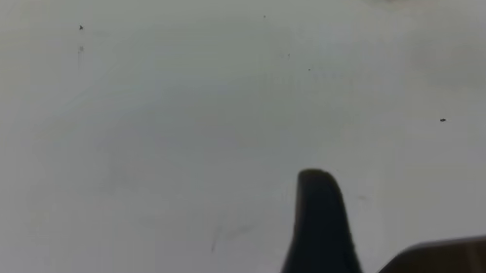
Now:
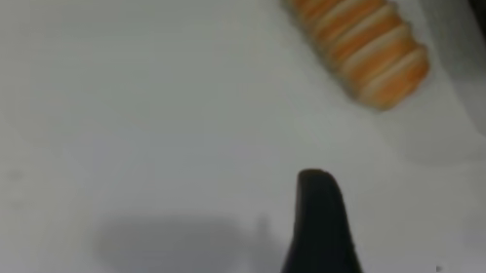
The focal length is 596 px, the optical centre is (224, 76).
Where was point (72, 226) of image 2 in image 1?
[123, 71]
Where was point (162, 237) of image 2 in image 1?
[198, 84]
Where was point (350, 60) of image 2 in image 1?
out of view
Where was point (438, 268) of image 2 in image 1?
[442, 120]
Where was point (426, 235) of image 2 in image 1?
[432, 95]
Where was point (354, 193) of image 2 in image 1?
[367, 60]
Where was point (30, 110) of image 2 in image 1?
out of view
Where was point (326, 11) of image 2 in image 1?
out of view
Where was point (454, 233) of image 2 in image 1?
[458, 95]
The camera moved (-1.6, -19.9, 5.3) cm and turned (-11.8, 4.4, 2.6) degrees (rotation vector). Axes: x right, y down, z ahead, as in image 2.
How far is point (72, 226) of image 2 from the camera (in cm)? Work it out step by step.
Same point in image 1: (123, 71)
Lens distortion: small
Corrected for the turn = (123, 71) rotated by (11.8, -4.4, -2.6) degrees = (69, -49)
Parallax in y = -49 - 226 = -275 px
Pixels from centre = -49 - 76 = -125 px
Depth = (focal length * move down - pixels from centre * move ahead) / parallax = (596 * (-19.9) - (-125) * 5.3) / (-275) = (-11860.4 - (-662.5)) / (-275) = -11197.9 / (-275) = 40.7 cm
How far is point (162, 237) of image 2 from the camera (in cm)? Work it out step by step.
Same point in image 1: (198, 84)
Lens distortion: small
Corrected for the turn = (198, 84) rotated by (11.8, -4.4, -2.6) degrees = (148, -38)
Parallax in y = -38 - 237 = -275 px
Pixels from centre = -38 - 76 = -114 px
Depth = (focal length * move down - pixels from centre * move ahead) / parallax = (596 * (-19.9) - (-114) * 5.3) / (-275) = (-11860.4 - (-604.2)) / (-275) = -11256.2 / (-275) = 40.9 cm
